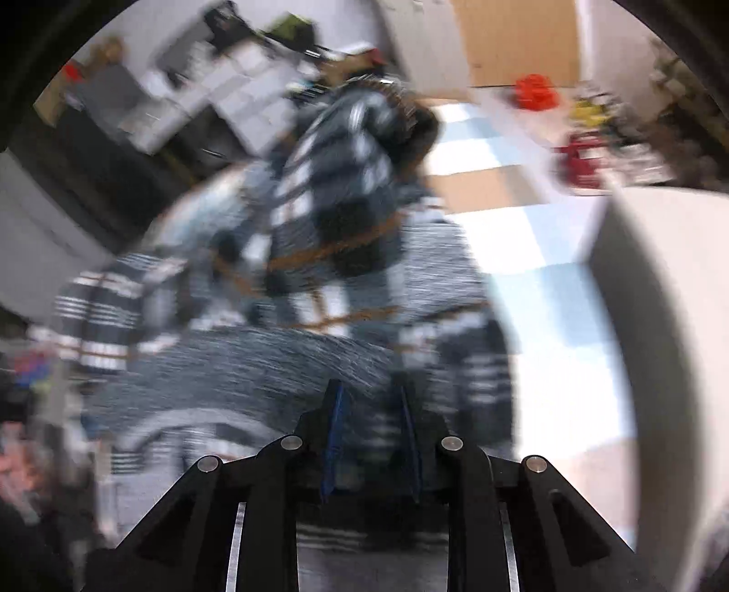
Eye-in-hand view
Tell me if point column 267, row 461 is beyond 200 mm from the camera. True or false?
False.
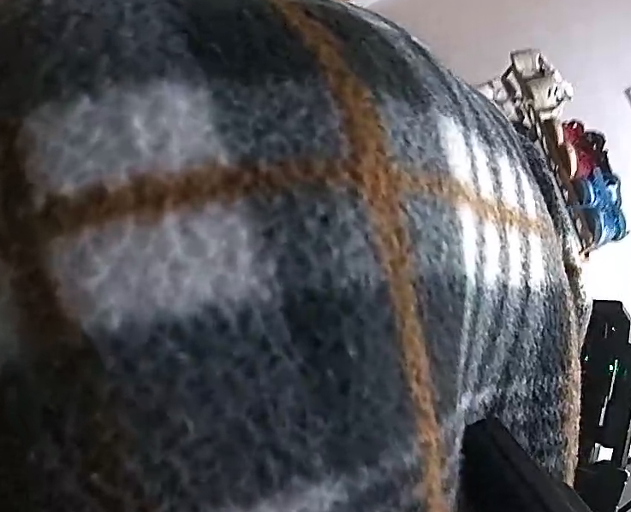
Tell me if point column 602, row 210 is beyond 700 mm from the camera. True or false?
True.
